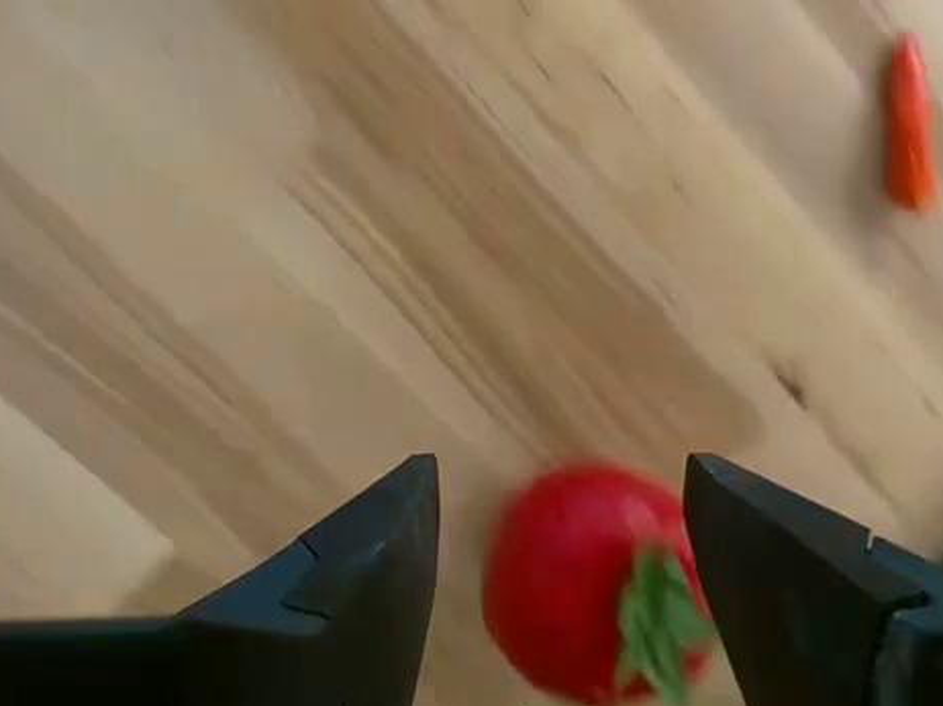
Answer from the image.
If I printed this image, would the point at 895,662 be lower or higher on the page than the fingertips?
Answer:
lower
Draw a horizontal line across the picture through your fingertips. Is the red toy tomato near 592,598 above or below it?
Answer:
below
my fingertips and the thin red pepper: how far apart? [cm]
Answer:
about 18.4 centimeters
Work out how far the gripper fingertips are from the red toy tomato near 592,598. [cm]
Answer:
about 7.3 centimeters
